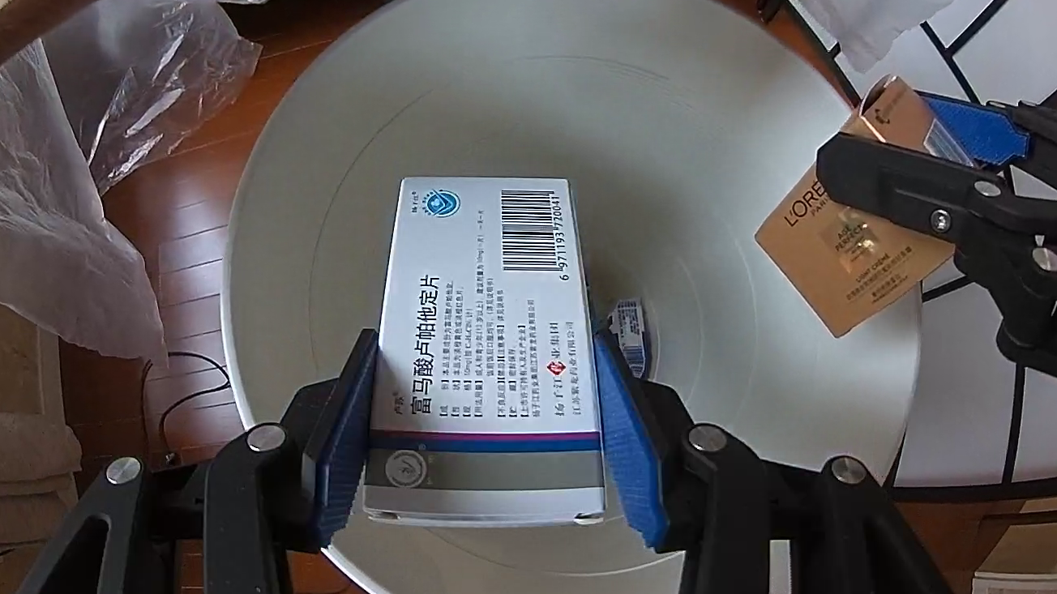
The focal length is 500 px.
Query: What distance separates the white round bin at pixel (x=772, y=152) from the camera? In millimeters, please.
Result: 211 millimeters
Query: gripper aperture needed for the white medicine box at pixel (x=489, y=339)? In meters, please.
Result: 0.05 meters
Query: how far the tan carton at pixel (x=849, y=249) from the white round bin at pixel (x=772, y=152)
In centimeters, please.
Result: 12 centimeters
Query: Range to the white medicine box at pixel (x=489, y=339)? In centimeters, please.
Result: 11 centimeters
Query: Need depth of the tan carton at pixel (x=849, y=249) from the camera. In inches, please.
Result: 4 inches
